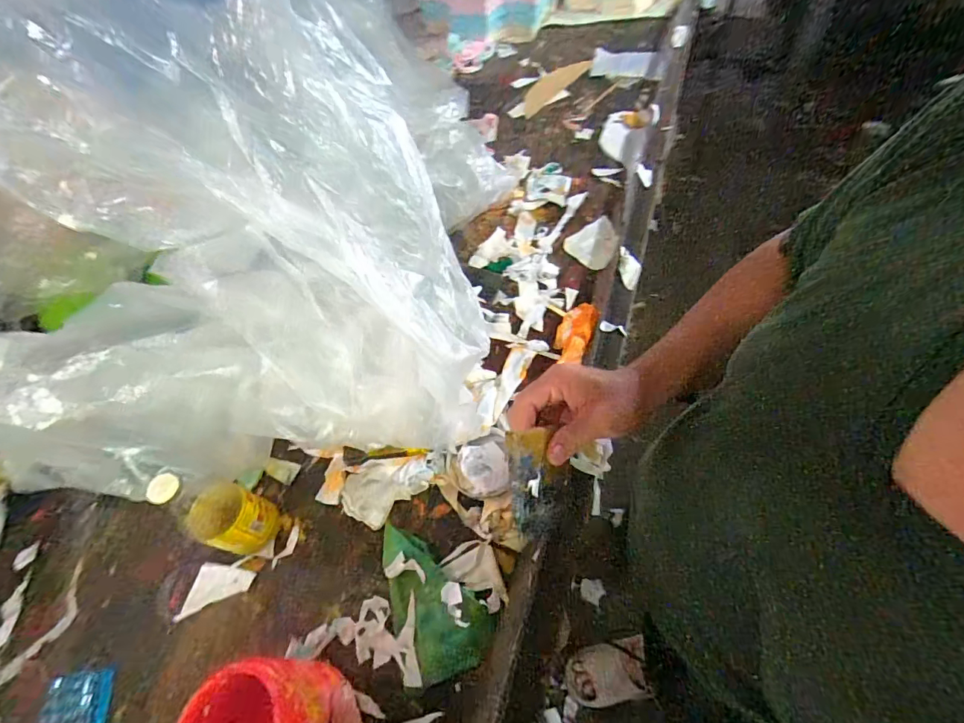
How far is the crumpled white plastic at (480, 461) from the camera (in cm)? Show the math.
Endpoints: (481, 437), (481, 500)
True span ≈ 7.9 cm
Span in pixels = 500 - 437 = 63 px
Focal length ≈ 460 px
Depth = focal length · true span / span in pixels = 460 · 7.9 / 63 = 57.7 cm
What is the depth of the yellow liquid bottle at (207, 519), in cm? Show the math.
Endpoints: (146, 488), (279, 533)
True span ≈ 15.4 cm
Span in pixels = √((279 - 146)² + (533 - 488)²) = 140 px
Depth = focal length · true span / span in pixels = 460 · 15.4 / 140 = 50.6 cm
